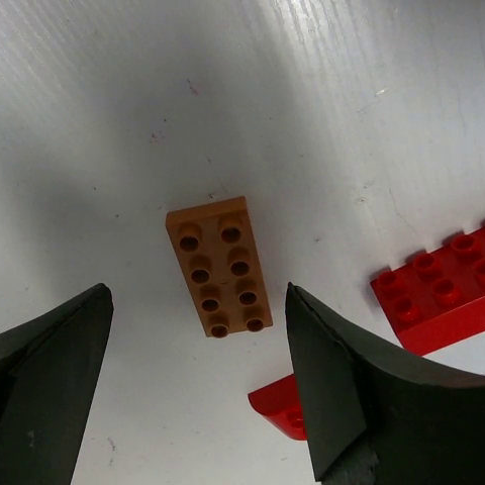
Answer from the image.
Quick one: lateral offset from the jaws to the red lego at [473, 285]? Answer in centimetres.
Right: 10.3 cm.

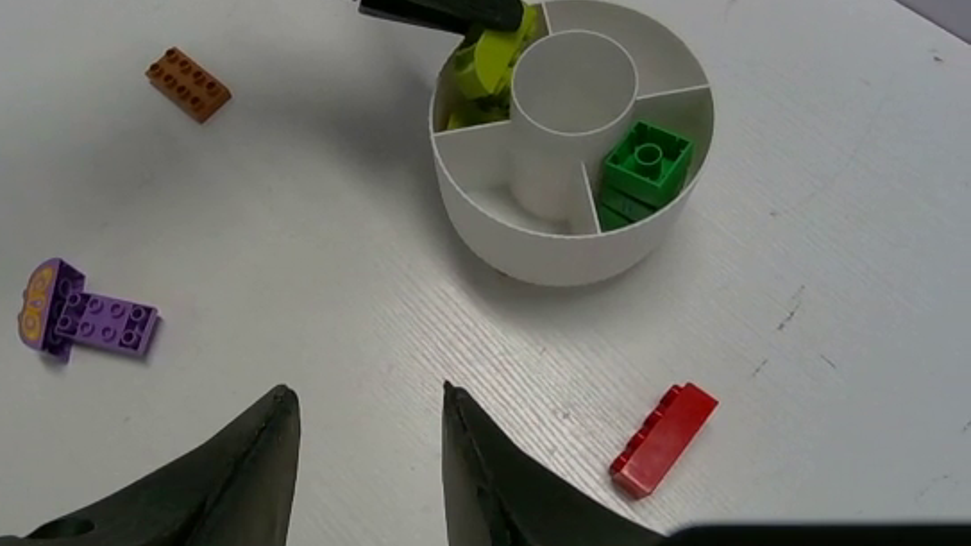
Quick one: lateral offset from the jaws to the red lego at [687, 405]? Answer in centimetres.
Right: 16.0 cm.

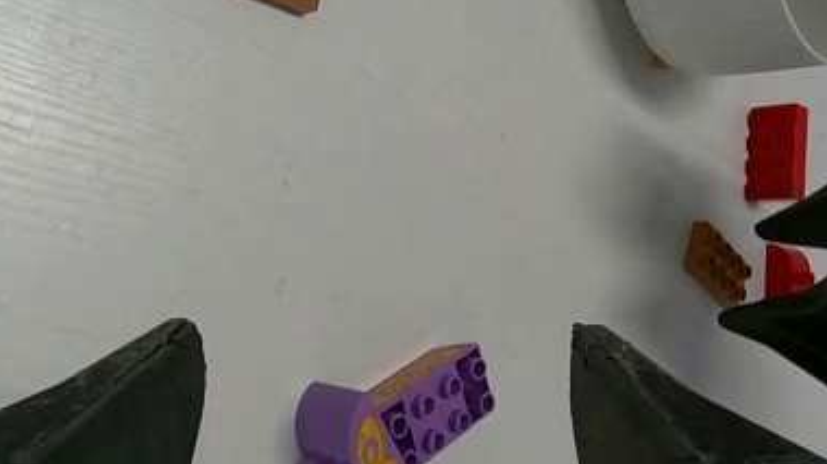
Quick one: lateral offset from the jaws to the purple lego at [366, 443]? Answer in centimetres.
Left: 1.2 cm.

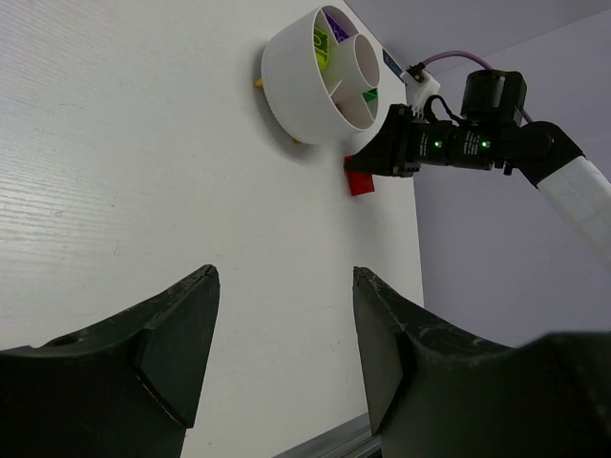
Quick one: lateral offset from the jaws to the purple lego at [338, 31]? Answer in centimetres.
Right: 5.2 cm.

